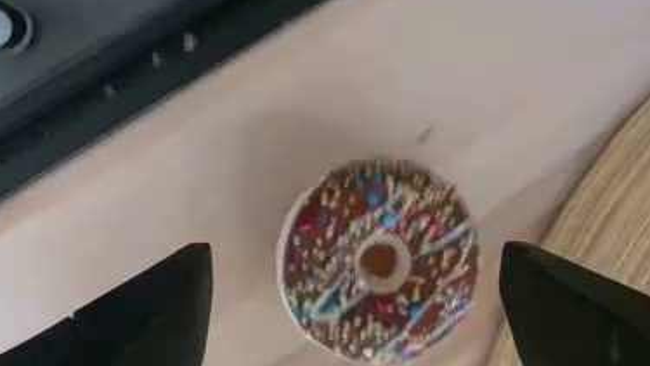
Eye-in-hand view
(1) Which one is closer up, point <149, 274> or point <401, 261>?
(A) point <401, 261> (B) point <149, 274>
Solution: (B)
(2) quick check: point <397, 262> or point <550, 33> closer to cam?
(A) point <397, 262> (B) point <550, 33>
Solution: (A)
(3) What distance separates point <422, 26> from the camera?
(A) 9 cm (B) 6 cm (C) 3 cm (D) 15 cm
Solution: (D)
